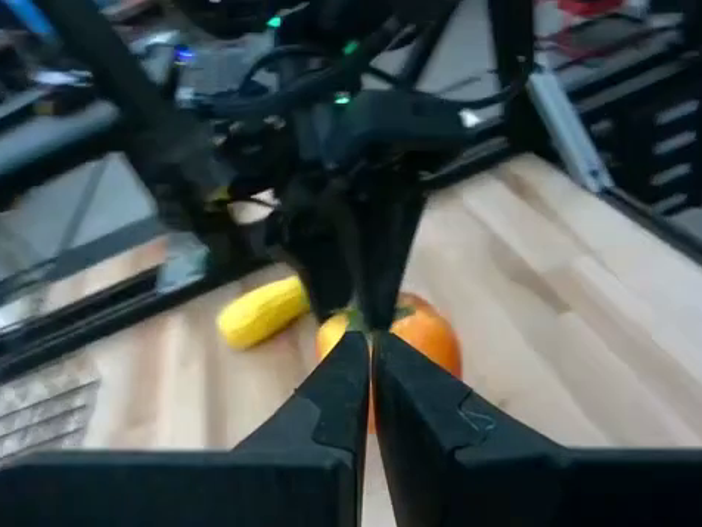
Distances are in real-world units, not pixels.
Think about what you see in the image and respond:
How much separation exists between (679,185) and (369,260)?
0.55 metres

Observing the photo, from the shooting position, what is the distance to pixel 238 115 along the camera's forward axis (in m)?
0.25

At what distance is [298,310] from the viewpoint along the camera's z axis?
44.8 cm

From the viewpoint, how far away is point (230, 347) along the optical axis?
45.9 centimetres

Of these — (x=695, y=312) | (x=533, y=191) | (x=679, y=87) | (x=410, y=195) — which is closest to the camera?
(x=410, y=195)

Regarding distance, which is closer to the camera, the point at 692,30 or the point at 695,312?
the point at 695,312

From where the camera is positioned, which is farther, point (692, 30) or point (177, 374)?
point (692, 30)

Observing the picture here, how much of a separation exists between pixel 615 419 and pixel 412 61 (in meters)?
0.35

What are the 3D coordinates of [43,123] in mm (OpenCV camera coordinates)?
(-559, -255, 834)

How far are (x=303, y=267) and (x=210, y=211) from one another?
0.755 ft

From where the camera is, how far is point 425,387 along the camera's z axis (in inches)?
3.01

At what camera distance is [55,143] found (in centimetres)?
74.1

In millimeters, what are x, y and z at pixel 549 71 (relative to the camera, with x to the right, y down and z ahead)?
(195, -189, 481)

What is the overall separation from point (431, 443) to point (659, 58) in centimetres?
67.0

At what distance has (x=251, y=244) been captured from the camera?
21.16 inches

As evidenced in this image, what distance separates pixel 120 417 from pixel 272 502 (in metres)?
0.47

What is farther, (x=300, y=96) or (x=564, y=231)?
(x=564, y=231)

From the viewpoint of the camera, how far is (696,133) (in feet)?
1.88

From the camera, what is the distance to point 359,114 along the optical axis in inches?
8.05

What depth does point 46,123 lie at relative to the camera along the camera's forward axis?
2.709ft

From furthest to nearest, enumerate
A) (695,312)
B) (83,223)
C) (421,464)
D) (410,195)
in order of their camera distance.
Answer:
(83,223) → (695,312) → (410,195) → (421,464)

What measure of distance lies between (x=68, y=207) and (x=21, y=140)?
2.90m

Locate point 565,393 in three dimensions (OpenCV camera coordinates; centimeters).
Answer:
(14.3, 8.7, 32.4)
